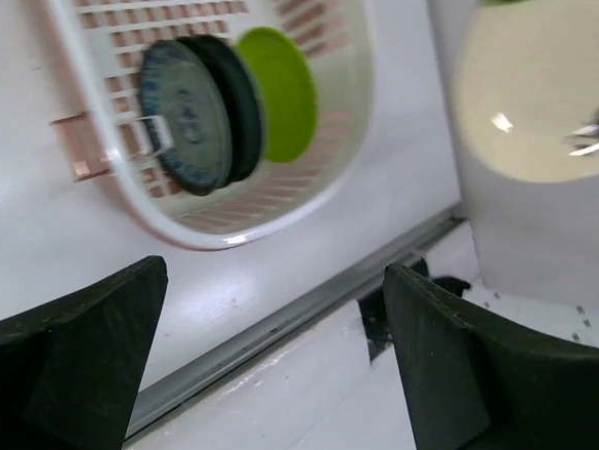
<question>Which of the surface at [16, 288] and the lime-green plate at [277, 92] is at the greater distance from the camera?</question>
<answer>The lime-green plate at [277, 92], by depth.</answer>
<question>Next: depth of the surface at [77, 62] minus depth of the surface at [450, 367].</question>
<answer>I'd say 16.9 cm.</answer>
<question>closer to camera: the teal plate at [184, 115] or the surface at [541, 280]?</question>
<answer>That would be the teal plate at [184, 115].</answer>
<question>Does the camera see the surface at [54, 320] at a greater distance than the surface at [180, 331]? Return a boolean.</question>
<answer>False</answer>
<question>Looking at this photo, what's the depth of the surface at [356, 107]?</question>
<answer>About 46.9 cm from the camera.</answer>
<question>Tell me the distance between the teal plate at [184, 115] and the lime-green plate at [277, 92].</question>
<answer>It comes to 11.8 cm.</answer>
